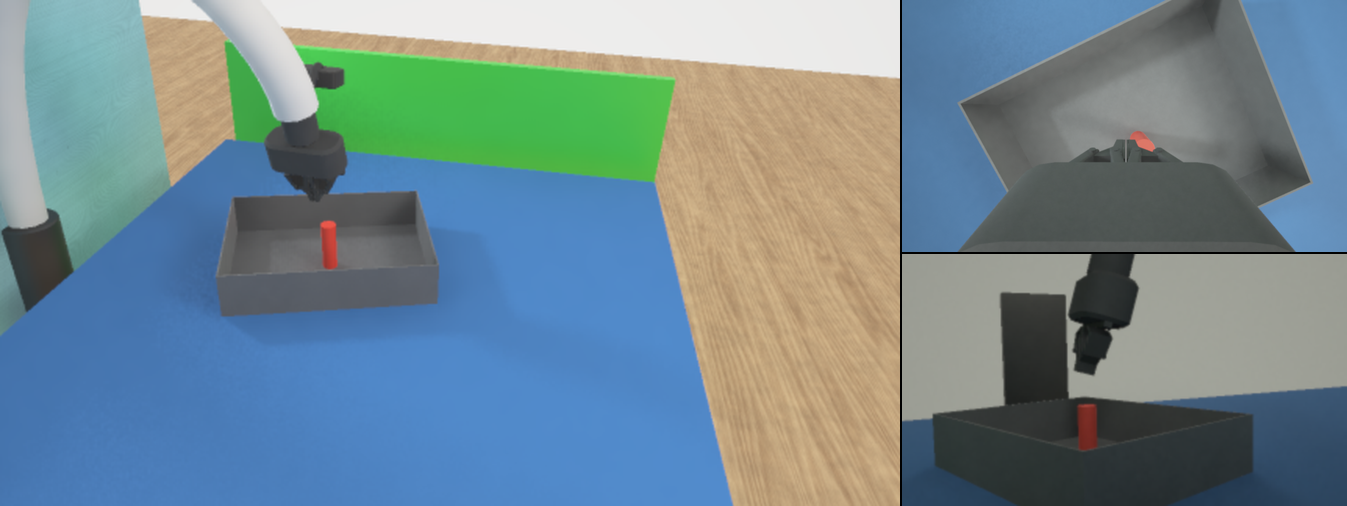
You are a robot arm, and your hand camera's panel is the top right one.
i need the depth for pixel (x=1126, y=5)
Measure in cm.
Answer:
25.3 cm
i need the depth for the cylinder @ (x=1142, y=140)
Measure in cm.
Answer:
19.4 cm
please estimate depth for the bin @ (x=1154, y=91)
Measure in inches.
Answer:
10.2 in
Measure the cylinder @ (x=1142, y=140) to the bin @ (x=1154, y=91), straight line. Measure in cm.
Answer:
9.2 cm
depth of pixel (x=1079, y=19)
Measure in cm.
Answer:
25.3 cm
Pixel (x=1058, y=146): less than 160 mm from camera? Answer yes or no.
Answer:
No
